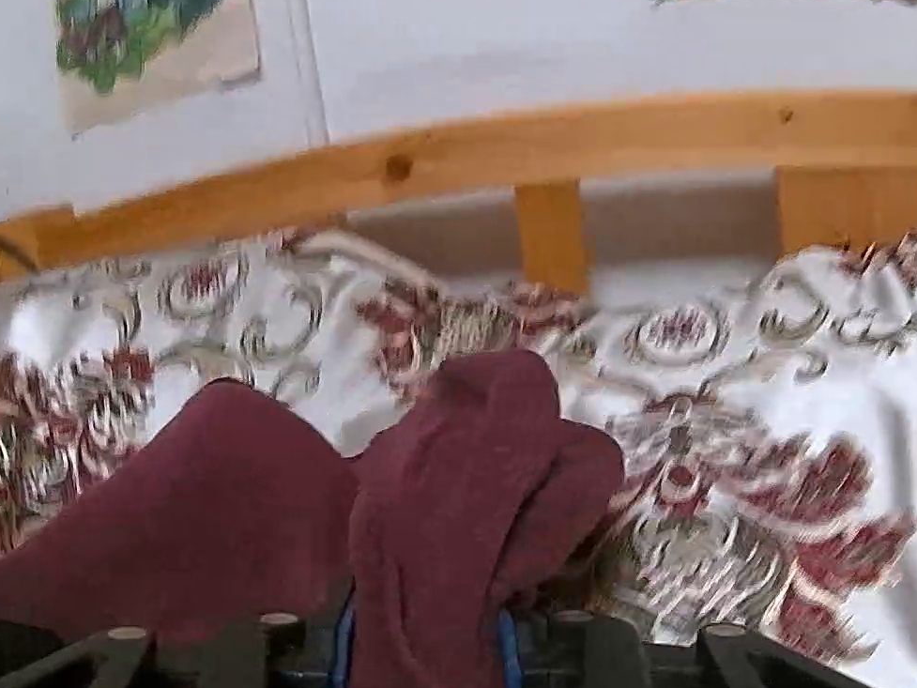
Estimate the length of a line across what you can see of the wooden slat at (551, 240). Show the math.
True size ~ 4.6 cm
Edges: (521, 244), (584, 237)
Size in the image = sqrt((584 - 521)**2 + (244 - 237)**2) = 63 px
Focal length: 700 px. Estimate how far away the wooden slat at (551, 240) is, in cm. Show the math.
Depth = focal length * true size / size in the image = 700 * 4.6 / 63 = 51.1 cm
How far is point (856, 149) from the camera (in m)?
0.39
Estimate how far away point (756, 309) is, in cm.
38.6
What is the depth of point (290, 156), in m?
0.53
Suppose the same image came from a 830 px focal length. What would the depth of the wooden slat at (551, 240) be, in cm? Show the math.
Depth = focal length * true size / size in the image = 830 * 4.6 / 63 = 60.6 cm
